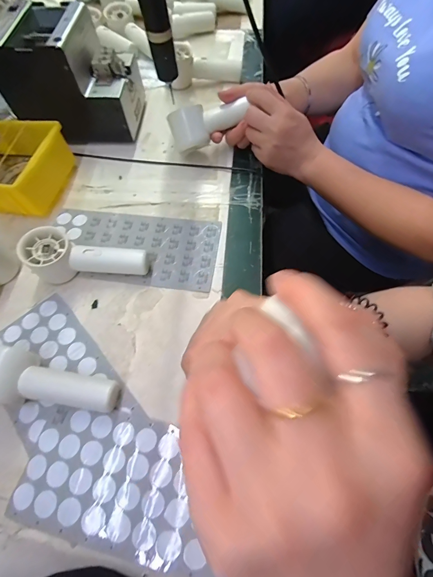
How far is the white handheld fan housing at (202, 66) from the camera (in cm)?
54.7
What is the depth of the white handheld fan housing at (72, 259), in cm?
37.9
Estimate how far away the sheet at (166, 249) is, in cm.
41.6
